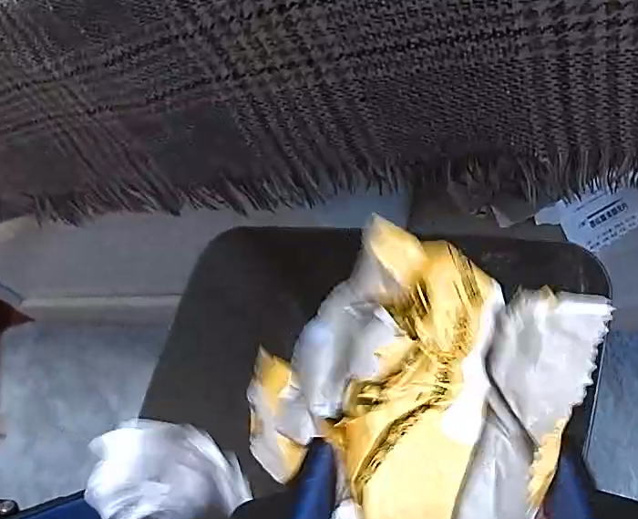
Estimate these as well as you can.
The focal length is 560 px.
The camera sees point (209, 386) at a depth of 23.2 cm.
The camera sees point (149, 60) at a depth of 20.7 cm.
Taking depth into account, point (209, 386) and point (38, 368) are 56.7 cm apart.
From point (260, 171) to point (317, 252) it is 5.3 cm.
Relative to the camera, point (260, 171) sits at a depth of 26.1 cm.
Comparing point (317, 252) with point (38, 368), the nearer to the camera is point (317, 252).
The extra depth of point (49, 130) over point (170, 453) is 9.8 cm.
